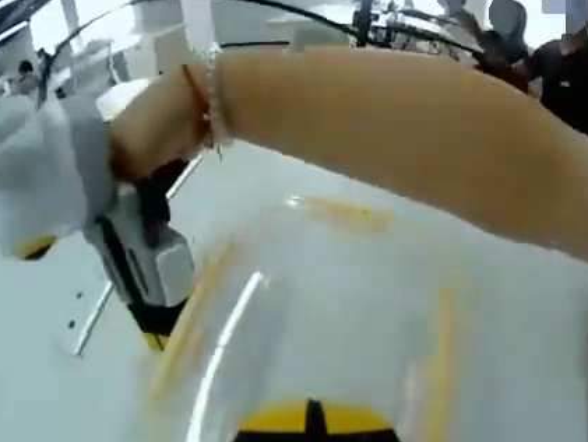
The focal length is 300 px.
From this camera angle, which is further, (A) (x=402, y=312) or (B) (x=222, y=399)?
(A) (x=402, y=312)

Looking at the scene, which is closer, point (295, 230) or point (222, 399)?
point (222, 399)

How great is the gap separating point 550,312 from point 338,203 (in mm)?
253

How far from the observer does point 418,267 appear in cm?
24.2

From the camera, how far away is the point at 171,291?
13.5 cm

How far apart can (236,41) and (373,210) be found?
4789 millimetres

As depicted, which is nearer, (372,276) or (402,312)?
(402,312)

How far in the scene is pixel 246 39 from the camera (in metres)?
3.985

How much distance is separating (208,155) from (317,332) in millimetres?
277

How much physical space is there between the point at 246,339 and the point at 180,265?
0.099 m

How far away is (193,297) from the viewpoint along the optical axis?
0.758 ft

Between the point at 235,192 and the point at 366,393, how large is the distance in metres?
0.241

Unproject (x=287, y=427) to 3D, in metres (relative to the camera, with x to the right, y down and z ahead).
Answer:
(-0.003, 0.061, 0.072)

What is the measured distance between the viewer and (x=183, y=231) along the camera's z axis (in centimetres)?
28.5

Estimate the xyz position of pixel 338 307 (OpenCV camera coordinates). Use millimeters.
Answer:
(35, 66, 220)

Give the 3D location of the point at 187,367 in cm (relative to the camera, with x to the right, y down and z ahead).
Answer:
(-8.1, 10.4, 18.8)

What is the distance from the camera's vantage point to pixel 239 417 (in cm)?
16.2

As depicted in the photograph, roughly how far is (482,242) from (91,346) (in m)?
0.392

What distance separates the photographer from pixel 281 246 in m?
0.264

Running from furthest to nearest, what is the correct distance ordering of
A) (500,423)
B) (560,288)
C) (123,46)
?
(123,46) → (560,288) → (500,423)

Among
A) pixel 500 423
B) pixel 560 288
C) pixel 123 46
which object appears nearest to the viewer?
pixel 500 423

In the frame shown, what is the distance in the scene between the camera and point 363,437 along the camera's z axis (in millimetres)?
64

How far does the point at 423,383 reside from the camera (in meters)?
0.171
